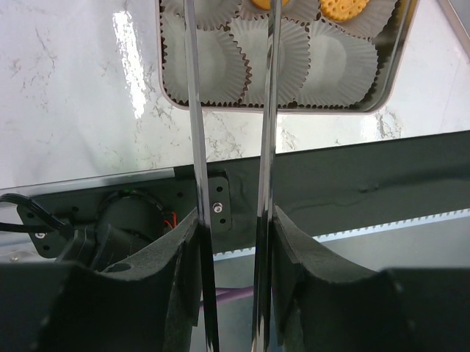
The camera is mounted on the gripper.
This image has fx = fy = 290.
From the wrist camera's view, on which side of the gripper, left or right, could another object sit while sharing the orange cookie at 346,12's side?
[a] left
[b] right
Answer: [b]
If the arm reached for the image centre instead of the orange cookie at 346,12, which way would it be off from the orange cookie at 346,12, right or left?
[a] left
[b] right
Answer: [a]
